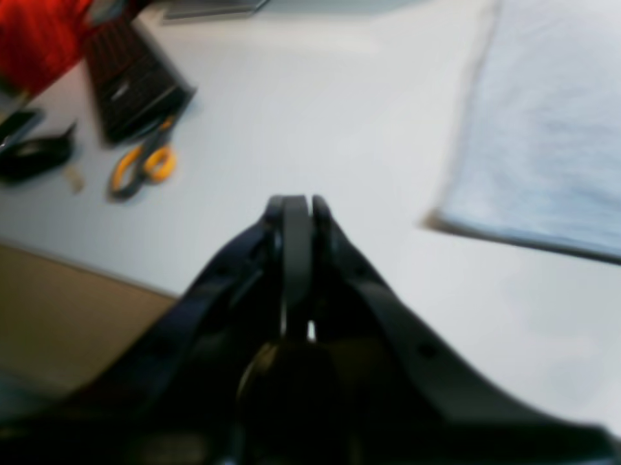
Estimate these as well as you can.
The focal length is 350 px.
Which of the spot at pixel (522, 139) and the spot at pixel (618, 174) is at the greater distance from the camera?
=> spot at pixel (522, 139)
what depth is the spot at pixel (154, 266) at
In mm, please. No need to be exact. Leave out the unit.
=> 313
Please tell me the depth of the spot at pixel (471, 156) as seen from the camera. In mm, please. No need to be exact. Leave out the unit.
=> 296
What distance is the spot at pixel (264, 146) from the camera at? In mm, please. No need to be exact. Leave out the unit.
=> 382
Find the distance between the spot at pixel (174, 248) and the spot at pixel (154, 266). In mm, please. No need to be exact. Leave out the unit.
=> 24
